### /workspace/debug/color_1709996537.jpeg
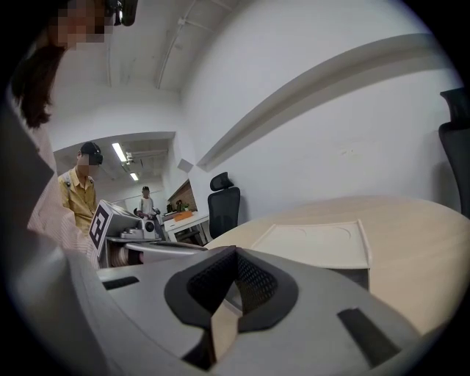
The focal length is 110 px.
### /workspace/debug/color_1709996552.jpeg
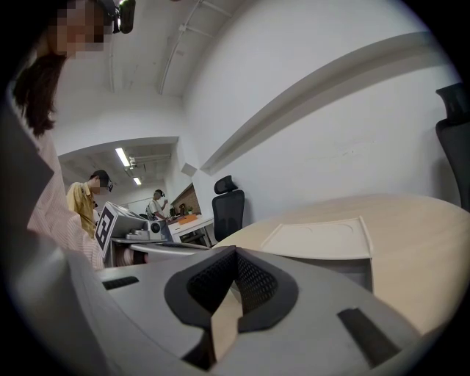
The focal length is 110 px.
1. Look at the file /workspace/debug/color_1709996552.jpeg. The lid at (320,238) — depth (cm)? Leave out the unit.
20.2
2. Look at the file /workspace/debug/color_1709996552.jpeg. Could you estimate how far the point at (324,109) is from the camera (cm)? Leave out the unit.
47.9
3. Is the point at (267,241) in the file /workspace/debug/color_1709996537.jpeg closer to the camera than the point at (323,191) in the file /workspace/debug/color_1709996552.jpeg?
Yep
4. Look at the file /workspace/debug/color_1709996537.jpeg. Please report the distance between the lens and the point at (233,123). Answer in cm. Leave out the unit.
83.3
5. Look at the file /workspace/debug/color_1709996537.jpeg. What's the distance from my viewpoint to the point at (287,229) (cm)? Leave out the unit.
28.8
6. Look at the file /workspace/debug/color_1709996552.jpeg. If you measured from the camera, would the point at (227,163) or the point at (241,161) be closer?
point at (241,161)
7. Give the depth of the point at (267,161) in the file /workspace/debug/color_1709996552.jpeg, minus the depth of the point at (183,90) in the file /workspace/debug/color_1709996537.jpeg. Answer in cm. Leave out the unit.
-57.8
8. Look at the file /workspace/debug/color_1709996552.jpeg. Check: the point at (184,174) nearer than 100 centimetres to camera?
Nope
